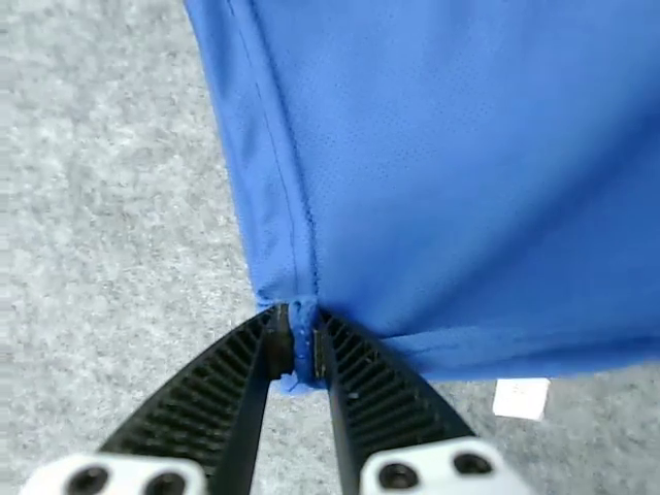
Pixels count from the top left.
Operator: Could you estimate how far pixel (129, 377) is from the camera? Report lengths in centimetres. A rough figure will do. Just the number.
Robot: 17
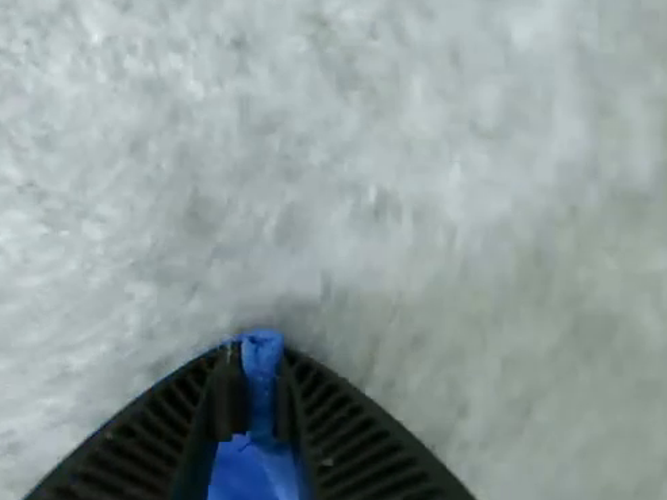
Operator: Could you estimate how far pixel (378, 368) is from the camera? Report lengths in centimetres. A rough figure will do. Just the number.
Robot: 15
